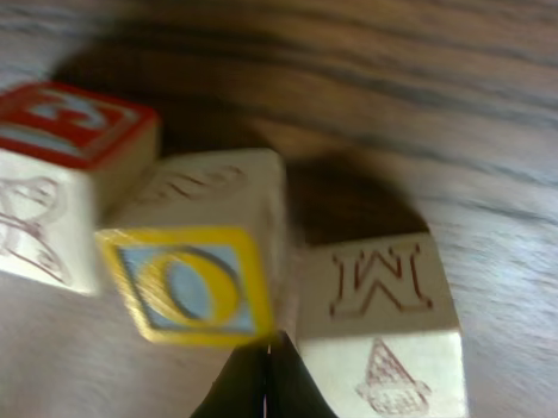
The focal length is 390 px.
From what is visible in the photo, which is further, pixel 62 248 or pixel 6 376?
pixel 6 376

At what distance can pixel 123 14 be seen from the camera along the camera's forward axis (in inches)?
2.97

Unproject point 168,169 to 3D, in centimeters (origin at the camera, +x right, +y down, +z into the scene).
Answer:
(-2.4, -0.9, 8.3)

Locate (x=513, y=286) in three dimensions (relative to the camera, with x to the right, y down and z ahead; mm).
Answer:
(58, 19, 98)

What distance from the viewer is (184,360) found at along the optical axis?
0.449 feet

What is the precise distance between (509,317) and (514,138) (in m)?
0.051

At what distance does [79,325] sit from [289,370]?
98 mm

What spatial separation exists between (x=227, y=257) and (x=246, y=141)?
32 mm

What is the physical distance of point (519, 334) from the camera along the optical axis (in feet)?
0.348

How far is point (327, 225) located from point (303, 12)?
48 mm

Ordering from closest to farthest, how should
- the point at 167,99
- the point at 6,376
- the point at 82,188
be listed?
the point at 82,188, the point at 167,99, the point at 6,376

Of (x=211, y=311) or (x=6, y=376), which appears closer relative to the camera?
(x=211, y=311)

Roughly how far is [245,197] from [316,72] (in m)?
0.029

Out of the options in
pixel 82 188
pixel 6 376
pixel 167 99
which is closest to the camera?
pixel 82 188

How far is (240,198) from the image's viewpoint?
70 millimetres

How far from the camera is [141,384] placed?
0.150m

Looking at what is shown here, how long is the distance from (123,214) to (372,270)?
53 mm

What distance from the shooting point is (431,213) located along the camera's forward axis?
0.295 feet

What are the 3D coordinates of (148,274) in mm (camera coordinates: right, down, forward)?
(-24, 12, 69)

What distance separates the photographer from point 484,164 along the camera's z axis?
0.082m

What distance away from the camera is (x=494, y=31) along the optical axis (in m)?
0.068

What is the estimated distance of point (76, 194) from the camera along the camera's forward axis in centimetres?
6.4
